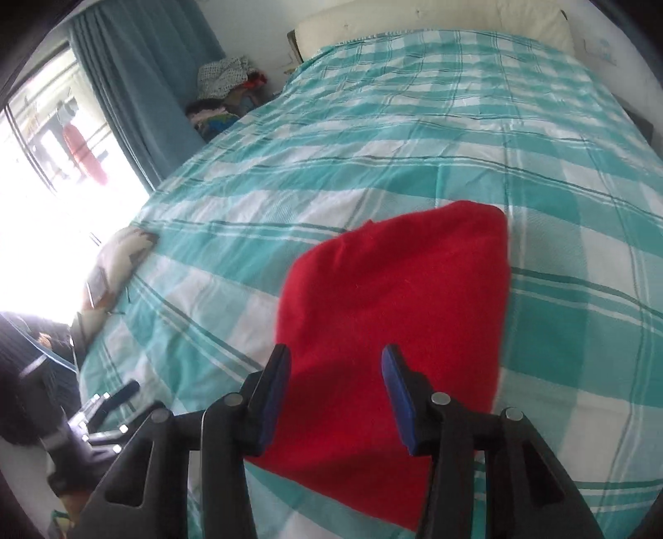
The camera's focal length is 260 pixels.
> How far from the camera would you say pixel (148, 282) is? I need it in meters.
0.419 meters or so.
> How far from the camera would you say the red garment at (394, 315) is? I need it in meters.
0.180 meters or so.
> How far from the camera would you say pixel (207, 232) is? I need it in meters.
0.416 meters or so.
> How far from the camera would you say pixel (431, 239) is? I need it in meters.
0.203 meters or so.
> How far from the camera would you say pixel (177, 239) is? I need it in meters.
0.473 meters or so.
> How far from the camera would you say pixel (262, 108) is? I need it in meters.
1.023 meters or so.
